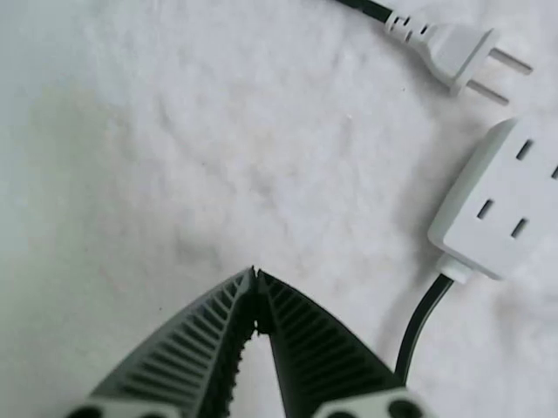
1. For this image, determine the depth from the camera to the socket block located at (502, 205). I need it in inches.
4.9 inches
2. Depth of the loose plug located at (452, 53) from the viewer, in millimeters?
138 millimeters
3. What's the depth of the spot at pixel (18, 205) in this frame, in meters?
0.183 meters
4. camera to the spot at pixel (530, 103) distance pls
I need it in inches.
5.6 inches
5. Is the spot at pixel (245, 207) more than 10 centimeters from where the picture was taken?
yes
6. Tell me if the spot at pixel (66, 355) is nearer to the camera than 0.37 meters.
yes
